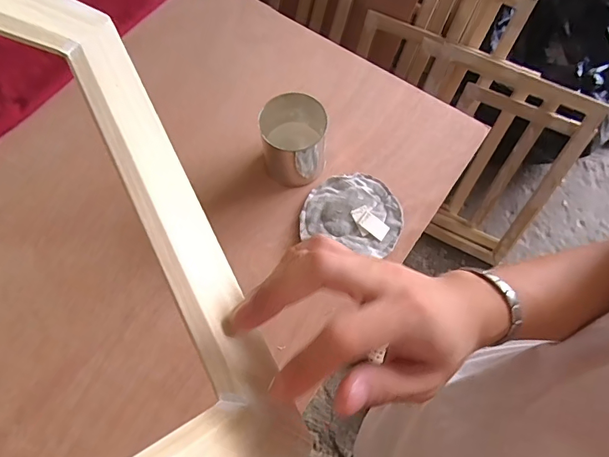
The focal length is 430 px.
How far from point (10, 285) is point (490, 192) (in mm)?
1316

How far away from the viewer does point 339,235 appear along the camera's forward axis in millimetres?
648

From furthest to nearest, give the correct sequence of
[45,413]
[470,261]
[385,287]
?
[470,261] > [45,413] > [385,287]

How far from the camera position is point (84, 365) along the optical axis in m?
0.587

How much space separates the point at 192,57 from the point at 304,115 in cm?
26.4

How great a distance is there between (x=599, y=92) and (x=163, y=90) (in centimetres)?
121.5

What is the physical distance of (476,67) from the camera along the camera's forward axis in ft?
4.030

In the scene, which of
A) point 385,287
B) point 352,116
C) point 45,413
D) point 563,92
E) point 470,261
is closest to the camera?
point 385,287

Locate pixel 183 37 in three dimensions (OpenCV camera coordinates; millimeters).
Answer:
(-223, -351, 785)

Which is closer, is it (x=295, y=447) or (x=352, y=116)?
(x=295, y=447)

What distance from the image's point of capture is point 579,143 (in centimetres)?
121.7

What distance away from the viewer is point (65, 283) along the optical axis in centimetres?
62.9

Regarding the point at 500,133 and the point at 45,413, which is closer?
the point at 45,413

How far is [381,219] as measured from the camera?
0.663 meters

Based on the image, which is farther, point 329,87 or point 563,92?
point 563,92

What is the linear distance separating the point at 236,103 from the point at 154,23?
21.4 centimetres

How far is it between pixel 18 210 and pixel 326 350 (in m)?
0.670

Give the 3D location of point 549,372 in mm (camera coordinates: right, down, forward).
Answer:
(188, 111, 328)

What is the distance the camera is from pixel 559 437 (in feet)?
0.899

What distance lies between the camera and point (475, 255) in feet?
4.648

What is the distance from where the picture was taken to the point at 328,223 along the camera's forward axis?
0.660 m

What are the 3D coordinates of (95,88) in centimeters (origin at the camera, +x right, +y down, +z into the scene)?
(-12.5, -8.4, 25.5)

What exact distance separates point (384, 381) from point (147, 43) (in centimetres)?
76.5
